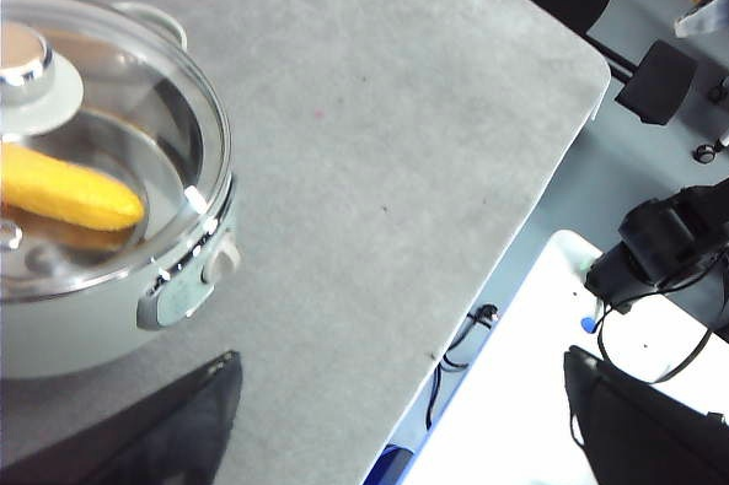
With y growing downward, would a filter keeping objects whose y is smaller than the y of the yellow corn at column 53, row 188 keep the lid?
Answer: yes
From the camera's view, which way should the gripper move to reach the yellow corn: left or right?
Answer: left
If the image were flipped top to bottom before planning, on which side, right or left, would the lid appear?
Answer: left
